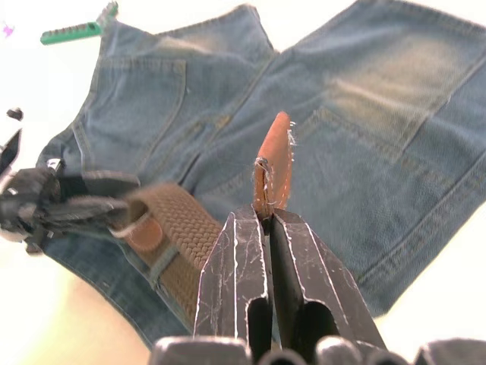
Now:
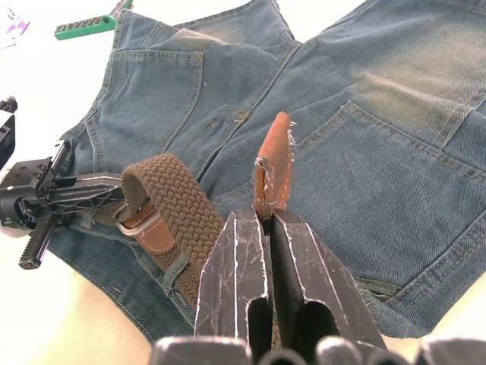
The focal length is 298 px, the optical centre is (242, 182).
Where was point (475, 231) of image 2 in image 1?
[428, 224]
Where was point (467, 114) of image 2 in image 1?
[425, 118]
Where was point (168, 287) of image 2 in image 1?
[154, 280]
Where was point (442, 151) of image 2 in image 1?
[402, 152]
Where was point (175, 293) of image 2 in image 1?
[159, 286]
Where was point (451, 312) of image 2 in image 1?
[405, 295]
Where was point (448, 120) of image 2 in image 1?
[408, 124]
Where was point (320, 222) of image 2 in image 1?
hidden
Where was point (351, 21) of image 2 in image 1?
[326, 32]
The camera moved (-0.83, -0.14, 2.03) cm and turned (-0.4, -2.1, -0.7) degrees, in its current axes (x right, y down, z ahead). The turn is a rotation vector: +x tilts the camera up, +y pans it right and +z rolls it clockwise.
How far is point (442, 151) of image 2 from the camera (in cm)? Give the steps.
In image 1: (402, 152)
Lens distortion: small
Corrected for the turn = (402, 152) rotated by (0.4, 2.1, 0.7) degrees = (417, 151)
Disparity in x = 417 − 442 = -25 px
Pixels from centre = 417 − 242 = 175 px
Depth = (focal length × move right − pixels from centre × move ahead) / disparity = (298 × (-0.83) − 175 × 2.03) / (-25) = (-247.34 − 355.25) / (-25) = -602.59 / (-25) = 24.1 cm
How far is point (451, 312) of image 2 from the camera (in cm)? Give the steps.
In image 1: (405, 295)
Lens distortion: small
Corrected for the turn = (405, 295) rotated by (0.4, 2.1, 0.7) degrees = (418, 297)
Disparity in x = 418 − 451 = -33 px
Pixels from centre = 418 − 242 = 176 px
Depth = (focal length × move right − pixels from centre × move ahead) / disparity = (298 × (-0.83) − 176 × 2.03) / (-33) = (-247.34 − 357.28) / (-33) = -604.62 / (-33) = 18.3 cm
